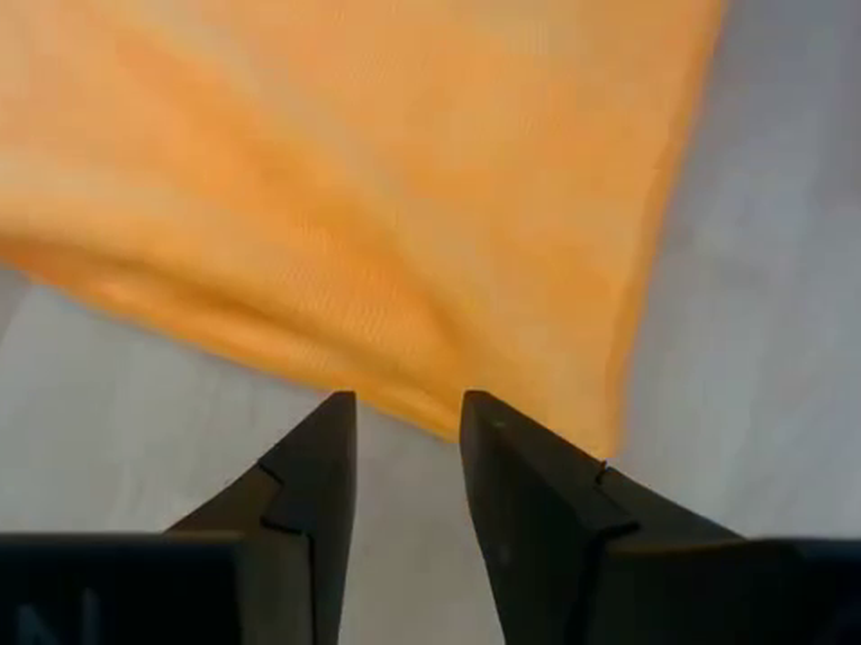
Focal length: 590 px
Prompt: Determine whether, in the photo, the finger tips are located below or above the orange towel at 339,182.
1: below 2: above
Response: 1

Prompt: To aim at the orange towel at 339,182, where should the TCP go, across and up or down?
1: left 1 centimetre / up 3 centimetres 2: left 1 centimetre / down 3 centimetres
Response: 1

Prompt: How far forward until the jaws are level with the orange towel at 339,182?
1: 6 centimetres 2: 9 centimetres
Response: 2

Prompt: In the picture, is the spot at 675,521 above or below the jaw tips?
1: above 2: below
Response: 2

